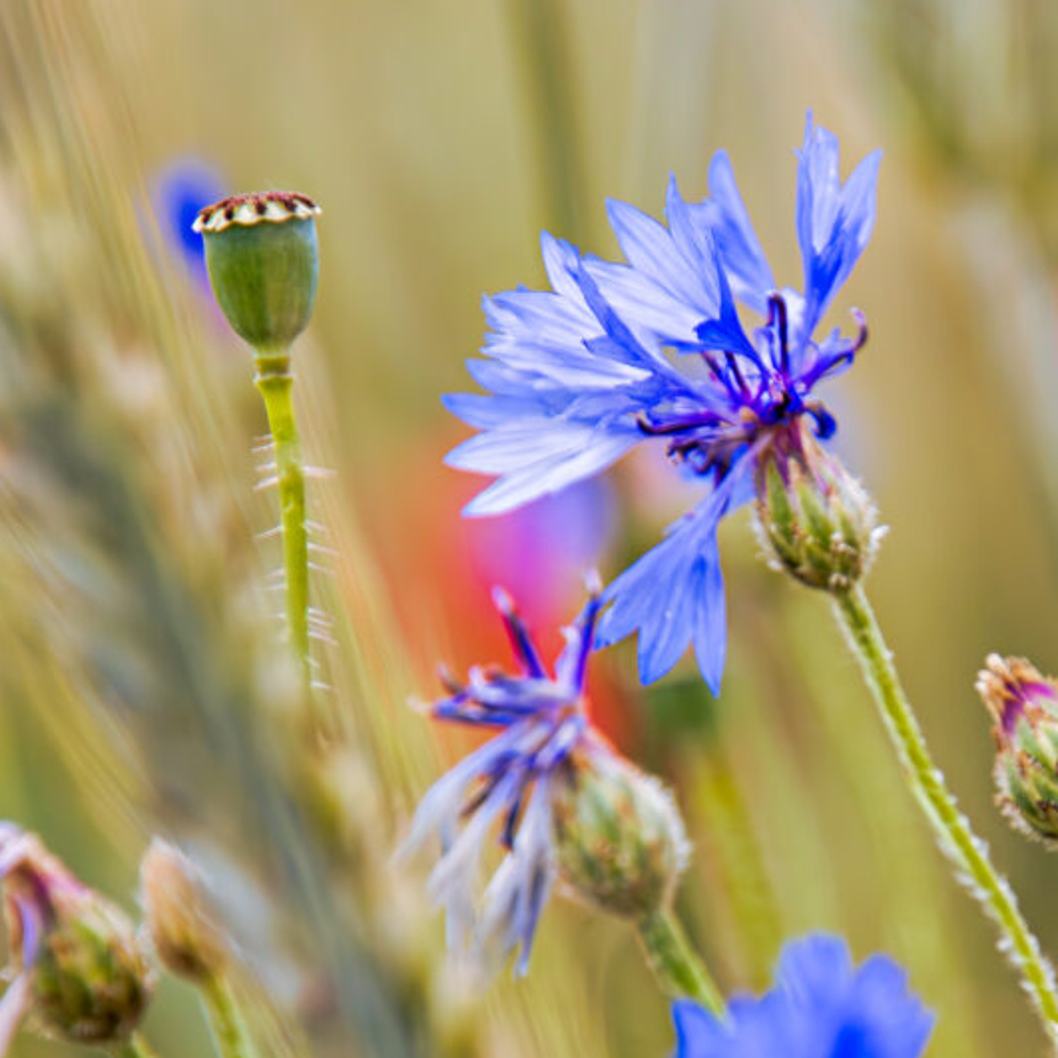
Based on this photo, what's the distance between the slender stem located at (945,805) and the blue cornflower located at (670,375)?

About 1.6 inches

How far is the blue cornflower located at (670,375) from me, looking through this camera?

About 8.8 inches

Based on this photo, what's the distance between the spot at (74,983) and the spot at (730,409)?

About 2.7 inches

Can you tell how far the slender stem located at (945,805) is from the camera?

About 8.6 inches

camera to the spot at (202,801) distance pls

About 6.1 inches

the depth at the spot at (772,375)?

About 9.1 inches

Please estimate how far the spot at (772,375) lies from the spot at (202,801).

About 3.4 inches

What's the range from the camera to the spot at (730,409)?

About 9.0 inches

